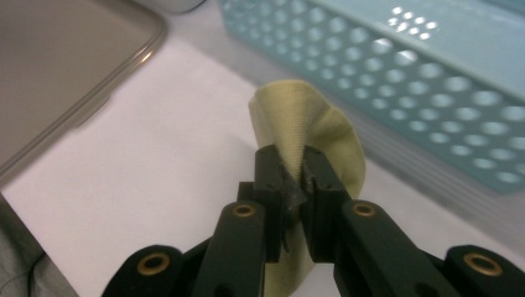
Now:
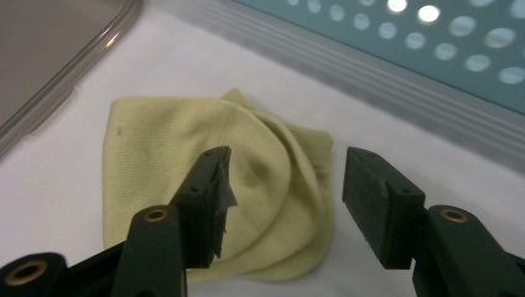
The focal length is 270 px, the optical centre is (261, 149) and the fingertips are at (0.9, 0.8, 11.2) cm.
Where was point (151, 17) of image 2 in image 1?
[174, 44]
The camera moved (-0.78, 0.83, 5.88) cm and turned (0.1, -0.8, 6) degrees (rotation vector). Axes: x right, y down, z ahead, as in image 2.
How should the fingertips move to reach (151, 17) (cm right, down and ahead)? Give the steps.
Same point in image 1: (174, 44)
Lens distortion: small
With the camera's turn undone = (174, 44) rotated by (-0.1, 0.8, -6) degrees = (168, 54)
Parallax in y = 54 − 17 = 37 px
Pixels from centre = 54 − 149 = -95 px
Depth = (focal length × move down − pixels from centre × move ahead) / parallax = (270 × 0.83 − (-95) × 5.88) / 37 = (224.1 − (-558.6)) / 37 = 782.7 / 37 = 21.2 cm
Right of the camera = (x − centre x) × depth / focal length = (151 − 261) × 21.2 / 270 = -8.6 cm
Down from the camera = (y − centre y) × depth / focal length = (17 − 149) × 21.2 / 270 = -10.4 cm
Offset = (right, down, depth) − fingertips = (-8.6, -10.4, 21.2) − (0.9, 0.8, 11.2) = (-9.5, -11.2, 10.0) cm
Between the fingers? no
